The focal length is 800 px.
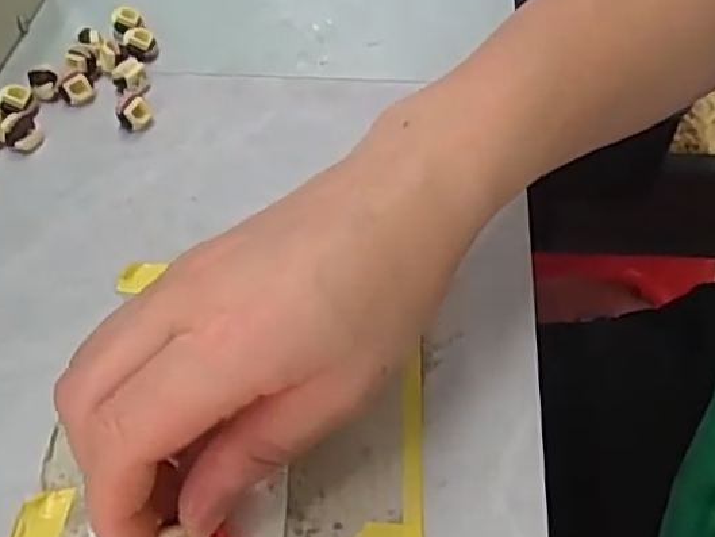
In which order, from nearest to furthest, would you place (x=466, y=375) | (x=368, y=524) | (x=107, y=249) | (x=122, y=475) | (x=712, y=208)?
(x=122, y=475)
(x=368, y=524)
(x=466, y=375)
(x=107, y=249)
(x=712, y=208)

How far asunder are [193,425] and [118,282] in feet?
0.409

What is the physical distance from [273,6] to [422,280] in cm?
27.1

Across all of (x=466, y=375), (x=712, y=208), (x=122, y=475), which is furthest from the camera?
(x=712, y=208)

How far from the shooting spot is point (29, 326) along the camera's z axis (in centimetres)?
30.6

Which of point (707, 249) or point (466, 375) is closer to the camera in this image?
point (466, 375)

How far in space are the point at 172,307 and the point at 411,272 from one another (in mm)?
70

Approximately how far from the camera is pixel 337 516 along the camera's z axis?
257 millimetres

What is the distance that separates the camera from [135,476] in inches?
8.28

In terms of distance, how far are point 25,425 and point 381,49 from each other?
0.252m

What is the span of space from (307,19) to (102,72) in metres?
0.115

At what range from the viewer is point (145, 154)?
370mm

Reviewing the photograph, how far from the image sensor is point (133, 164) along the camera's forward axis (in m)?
0.365

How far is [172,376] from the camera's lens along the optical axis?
0.208 metres

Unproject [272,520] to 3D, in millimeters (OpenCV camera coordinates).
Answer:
(-26, 78, 254)

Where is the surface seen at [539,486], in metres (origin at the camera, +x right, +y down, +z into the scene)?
(0.059, 0.070, 0.261)

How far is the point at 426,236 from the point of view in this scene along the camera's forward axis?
23.7 centimetres

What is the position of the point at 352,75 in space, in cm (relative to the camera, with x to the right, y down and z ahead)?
(-0.3, -9.9, 40.4)

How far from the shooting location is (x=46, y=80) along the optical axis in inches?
15.37

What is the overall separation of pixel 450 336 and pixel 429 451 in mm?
48

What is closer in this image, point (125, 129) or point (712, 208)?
point (125, 129)

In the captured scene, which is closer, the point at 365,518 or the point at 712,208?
the point at 365,518

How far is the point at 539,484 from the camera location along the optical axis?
0.857 feet
